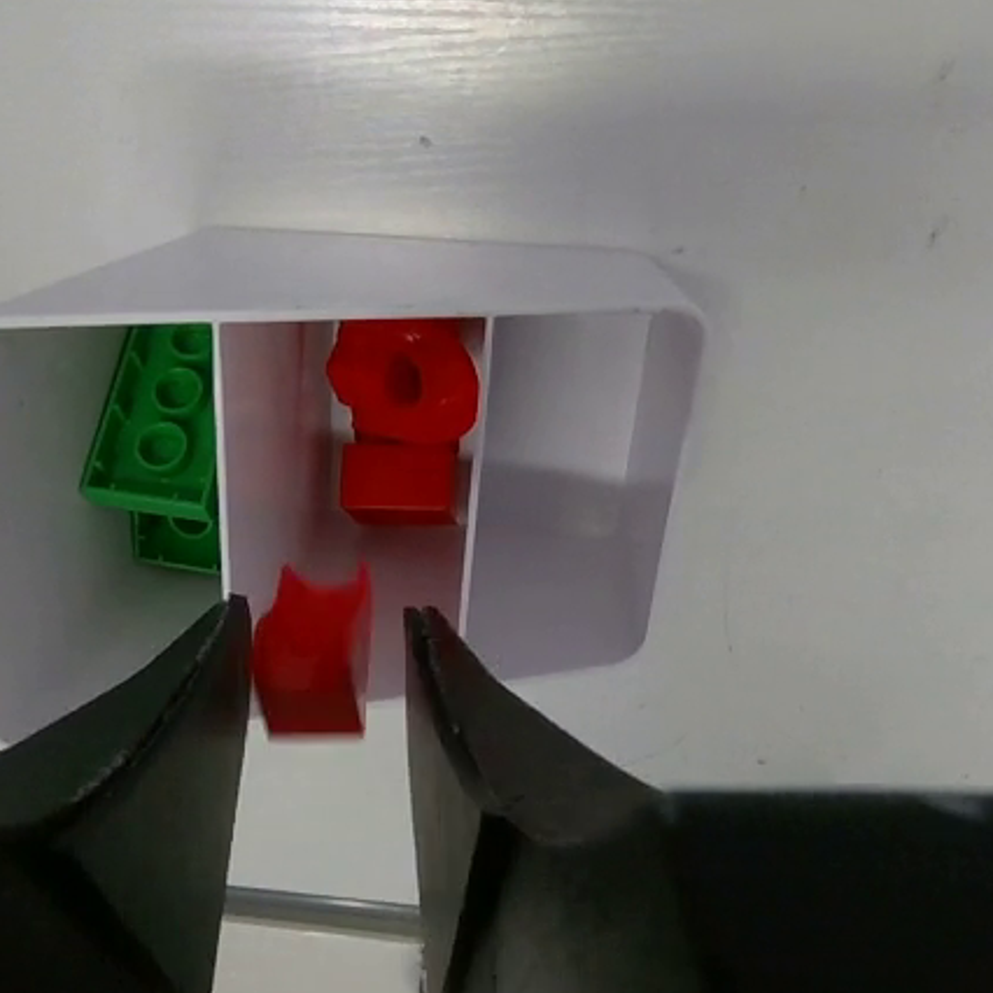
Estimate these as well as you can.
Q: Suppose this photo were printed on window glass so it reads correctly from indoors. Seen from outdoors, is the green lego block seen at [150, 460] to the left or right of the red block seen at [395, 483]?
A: Right
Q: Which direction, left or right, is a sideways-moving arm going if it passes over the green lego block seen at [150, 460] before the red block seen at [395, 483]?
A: Right
